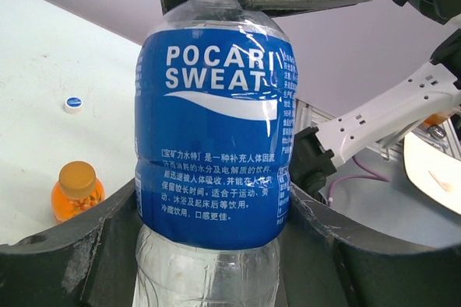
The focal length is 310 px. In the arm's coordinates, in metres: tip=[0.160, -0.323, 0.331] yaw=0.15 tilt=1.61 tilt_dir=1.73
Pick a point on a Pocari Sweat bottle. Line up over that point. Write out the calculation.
Pocari Sweat bottle: pixel (217, 75)
Spot straight below the gripper: (210, 183)
Offset right in the picture ≈ -0.017 m (measured in the arm's xy plane; from this camera angle, the point appears right of the landing spot)
Offset up in the picture ≈ -0.007 m (measured in the arm's xy plane; from this camera angle, the point appears above the landing spot)
Picture right, in the arm's axes = (cos(yaw), sin(yaw)) = (cos(0.15), sin(0.15)) = (0.989, 0.149)
Picture up, in the arm's axes = (-sin(yaw), cos(yaw)) = (-0.149, 0.989)
Move = offset right × picture right + offset up × picture up = -0.017 × (0.989, 0.149) + (-0.007) × (-0.149, 0.989) = (-0.016, -0.009) m
Target = tip + move = (0.160, -0.323) + (-0.016, -0.009) = (0.144, -0.332) m
Distance to move = √((-0.016)² + (-0.009)²) = 0.018 m
Lined up before moving (within 0.02 m)? 0.018 < 0.02, so yes
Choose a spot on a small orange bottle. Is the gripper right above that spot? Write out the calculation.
Small orange bottle: pixel (77, 191)
Spot straight below the gripper: (210, 183)
Offset right in the picture ≈ -0.097 m
Offset up in the picture ≈ 0.108 m (measured in the arm's xy plane; from this camera angle, the point appears below the landing spot)
Picture right, in the arm's axes = (cos(yaw), sin(yaw)) = (cos(0.15), sin(0.15)) = (0.989, 0.149)
Picture up, in the arm's axes = (-sin(yaw), cos(yaw)) = (-0.149, 0.989)
Move = offset right × picture right + offset up × picture up = -0.097 × (0.989, 0.149) + 0.108 × (-0.149, 0.989) = (-0.112, 0.092) m
Target = tip + move = (0.160, -0.323) + (-0.112, 0.092) = (0.048, -0.231) m
Distance to move = √((-0.112)² + 0.092²) = 0.145 m
Lined up (within 0.02 m)? 0.145 ≥ 0.02, so no
